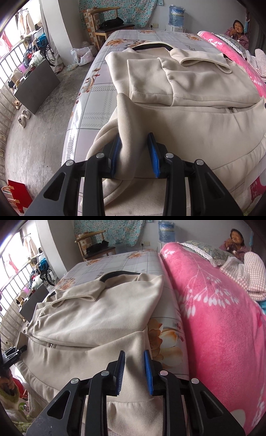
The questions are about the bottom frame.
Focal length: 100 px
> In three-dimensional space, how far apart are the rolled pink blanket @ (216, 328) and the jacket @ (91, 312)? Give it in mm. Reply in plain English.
~250 millimeters
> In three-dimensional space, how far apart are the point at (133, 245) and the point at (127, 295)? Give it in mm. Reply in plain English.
~1695 millimeters
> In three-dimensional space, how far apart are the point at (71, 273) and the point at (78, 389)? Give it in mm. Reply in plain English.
~658 millimeters
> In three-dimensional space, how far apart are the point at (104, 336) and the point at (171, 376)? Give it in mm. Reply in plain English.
~119 millimeters
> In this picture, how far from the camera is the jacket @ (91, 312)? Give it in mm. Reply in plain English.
I'd say 208 millimeters.
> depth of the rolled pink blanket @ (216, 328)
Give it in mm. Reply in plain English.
Approximately 137 millimeters.
